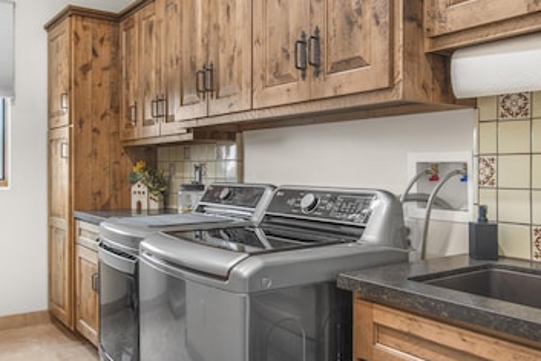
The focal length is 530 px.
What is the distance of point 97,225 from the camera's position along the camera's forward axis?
3049 millimetres

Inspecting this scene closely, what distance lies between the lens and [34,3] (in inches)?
152

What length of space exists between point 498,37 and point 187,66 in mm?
1569

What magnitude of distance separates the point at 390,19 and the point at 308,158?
992mm

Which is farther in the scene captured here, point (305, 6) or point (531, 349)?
point (305, 6)

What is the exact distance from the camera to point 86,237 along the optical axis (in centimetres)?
325

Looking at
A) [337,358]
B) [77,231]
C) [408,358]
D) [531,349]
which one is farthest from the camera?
[77,231]

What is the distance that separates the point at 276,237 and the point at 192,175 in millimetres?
1572

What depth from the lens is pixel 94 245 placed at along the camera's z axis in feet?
10.2

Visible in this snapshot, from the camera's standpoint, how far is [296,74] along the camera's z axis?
6.21ft

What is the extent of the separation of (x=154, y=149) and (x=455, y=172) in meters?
2.59

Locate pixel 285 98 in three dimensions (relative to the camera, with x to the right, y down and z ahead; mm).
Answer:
(55, -301, 1938)

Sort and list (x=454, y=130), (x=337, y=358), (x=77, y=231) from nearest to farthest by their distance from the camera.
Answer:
(x=337, y=358), (x=454, y=130), (x=77, y=231)

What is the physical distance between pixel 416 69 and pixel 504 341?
31.4 inches

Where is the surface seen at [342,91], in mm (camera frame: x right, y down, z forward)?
(230, -288, 1703)

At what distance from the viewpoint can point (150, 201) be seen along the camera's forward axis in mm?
3593

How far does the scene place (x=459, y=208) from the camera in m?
1.81

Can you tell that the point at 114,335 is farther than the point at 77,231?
No

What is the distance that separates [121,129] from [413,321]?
2854 mm

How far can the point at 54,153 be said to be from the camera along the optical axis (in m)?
3.82

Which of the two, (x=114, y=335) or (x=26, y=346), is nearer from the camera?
(x=114, y=335)

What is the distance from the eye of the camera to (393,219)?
1.74 m

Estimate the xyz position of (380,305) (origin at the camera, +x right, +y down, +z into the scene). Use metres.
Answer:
(0.27, 0.31, 1.33)
